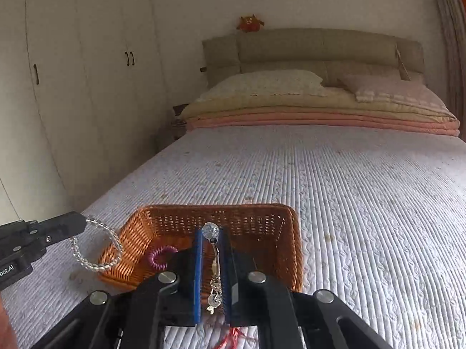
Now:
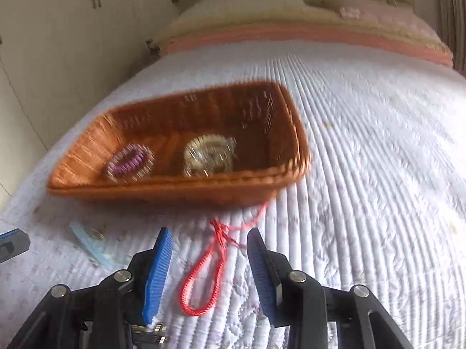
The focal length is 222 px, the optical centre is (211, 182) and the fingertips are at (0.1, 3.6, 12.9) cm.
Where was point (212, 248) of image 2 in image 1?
[227, 338]
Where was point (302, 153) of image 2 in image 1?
[297, 277]
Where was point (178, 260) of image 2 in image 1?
[203, 344]
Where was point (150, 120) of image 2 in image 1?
[182, 222]
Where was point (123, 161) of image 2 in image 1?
[159, 257]
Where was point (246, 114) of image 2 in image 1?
[262, 230]
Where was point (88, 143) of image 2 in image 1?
[129, 235]
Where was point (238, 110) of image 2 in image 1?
[256, 226]
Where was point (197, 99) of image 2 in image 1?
[223, 212]
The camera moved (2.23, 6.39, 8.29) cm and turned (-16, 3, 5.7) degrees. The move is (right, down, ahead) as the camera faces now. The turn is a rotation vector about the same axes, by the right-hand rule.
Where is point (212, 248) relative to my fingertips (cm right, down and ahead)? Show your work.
Same point in image 1: (227, 338)
Lens distortion: too large to triangulate
Estimated depth ≈ 18.9 cm
Right of the camera ≈ 0.1 cm
Down from the camera ≈ 5.8 cm
Offset = (right, down, depth) - fingertips = (0.1, 5.8, 18.9) - (0.1, 3.6, 12.9) = (0.0, 2.2, 6.0) cm
Would closing now pinch that exact spot? no
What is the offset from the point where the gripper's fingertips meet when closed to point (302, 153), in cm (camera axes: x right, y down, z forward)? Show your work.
Same point in image 1: (297, 277)
Lens distortion: too large to triangulate
Estimated depth ≈ 15.7 cm
Right of the camera ≈ 6.9 cm
Down from the camera ≈ -2.2 cm
Offset = (right, down, depth) - fingertips = (6.9, -2.2, 15.7) - (0.1, 3.6, 12.9) = (6.8, -5.8, 2.8) cm
Would closing now pinch that exact spot? no
